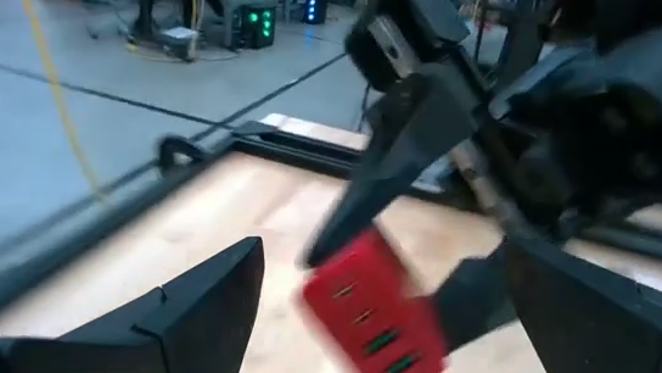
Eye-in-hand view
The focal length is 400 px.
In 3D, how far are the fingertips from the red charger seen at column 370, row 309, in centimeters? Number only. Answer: 2.1
